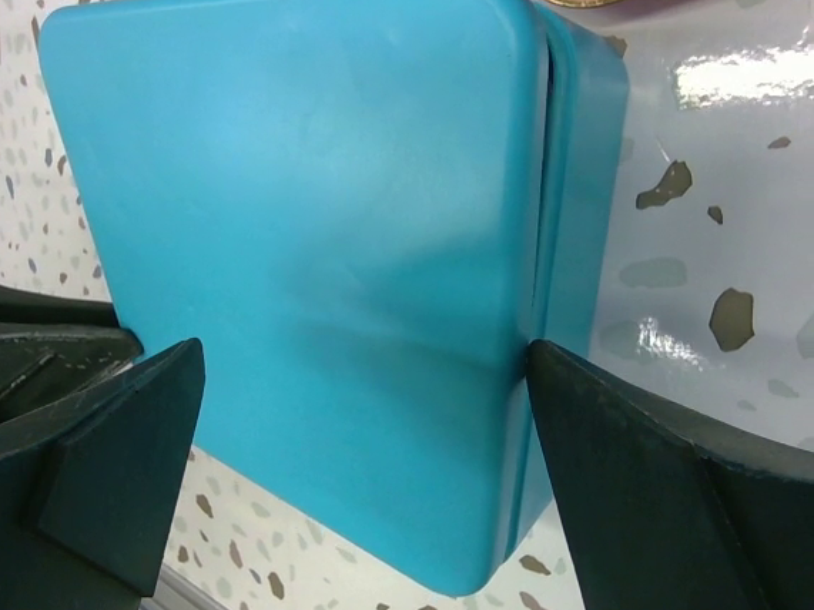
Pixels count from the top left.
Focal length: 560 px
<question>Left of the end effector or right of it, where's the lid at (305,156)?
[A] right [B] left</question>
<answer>B</answer>
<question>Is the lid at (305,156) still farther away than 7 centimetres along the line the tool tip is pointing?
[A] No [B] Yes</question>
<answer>A</answer>
